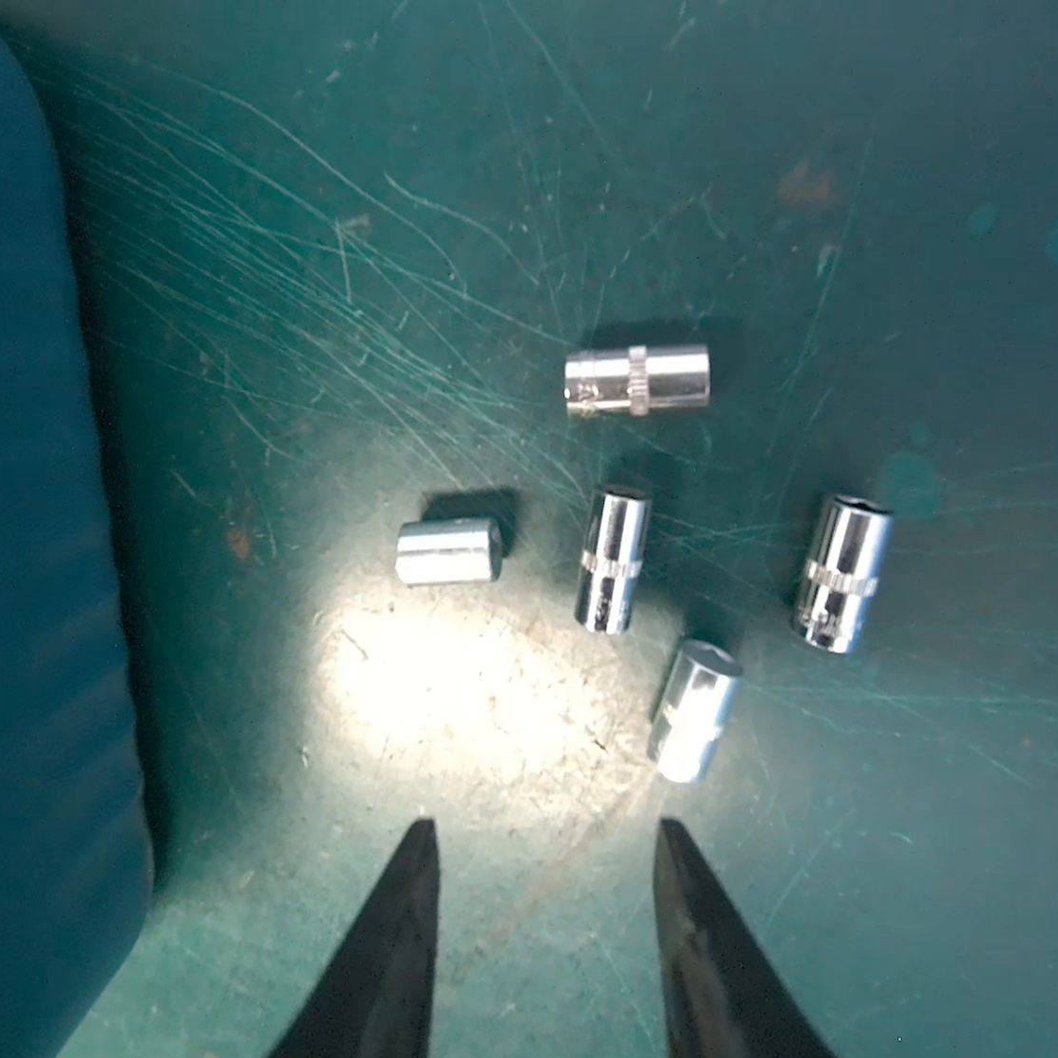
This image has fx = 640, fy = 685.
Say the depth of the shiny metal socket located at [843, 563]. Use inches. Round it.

From the lens, the shiny metal socket located at [843, 563] is about 5 inches away.

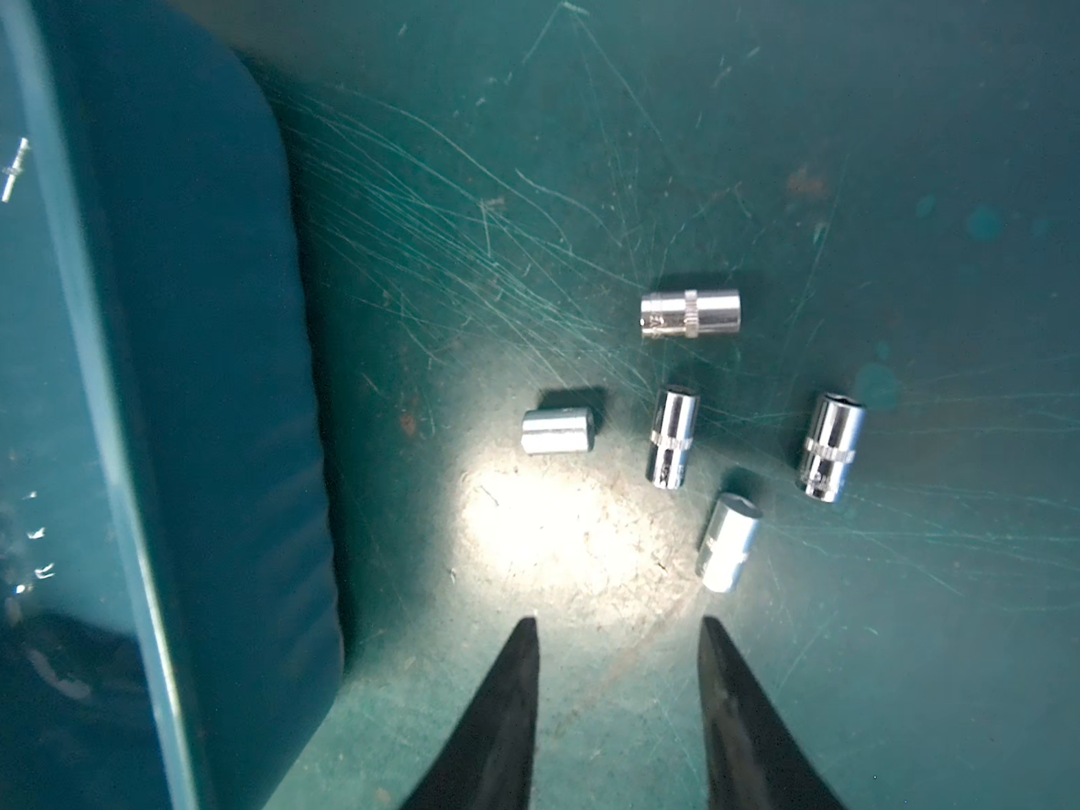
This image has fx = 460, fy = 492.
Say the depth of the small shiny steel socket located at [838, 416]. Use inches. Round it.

From the lens, the small shiny steel socket located at [838, 416] is about 5 inches away.

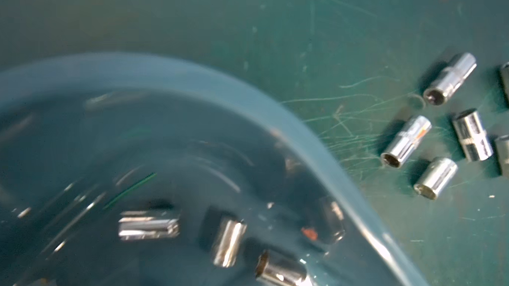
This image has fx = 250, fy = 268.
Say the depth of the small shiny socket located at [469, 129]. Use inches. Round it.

From the lens, the small shiny socket located at [469, 129] is about 5 inches away.

